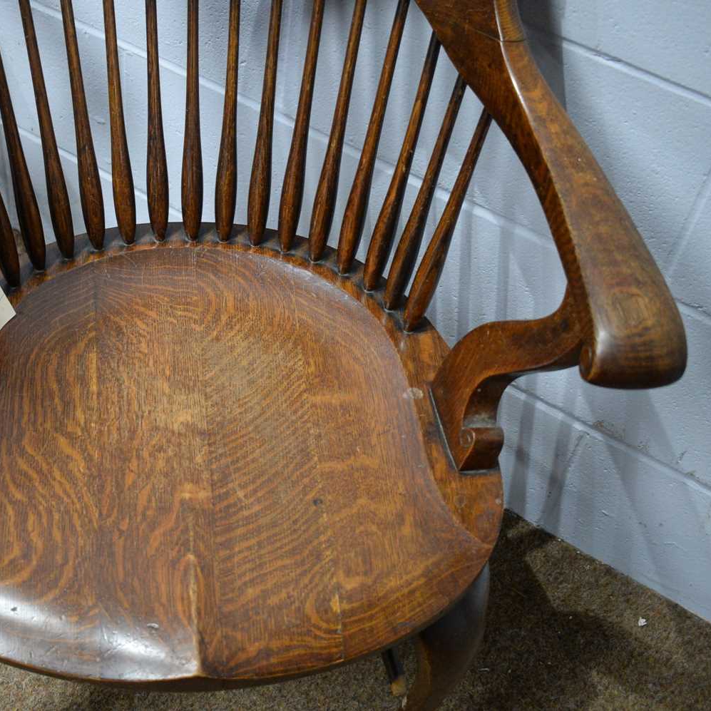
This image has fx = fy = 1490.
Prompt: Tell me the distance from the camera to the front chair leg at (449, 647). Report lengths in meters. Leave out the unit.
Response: 1.20

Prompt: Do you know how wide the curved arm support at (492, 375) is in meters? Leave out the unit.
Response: 0.05

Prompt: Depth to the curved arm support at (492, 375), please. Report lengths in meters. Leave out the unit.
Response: 1.16

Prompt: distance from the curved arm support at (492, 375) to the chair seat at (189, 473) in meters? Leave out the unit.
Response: 0.26

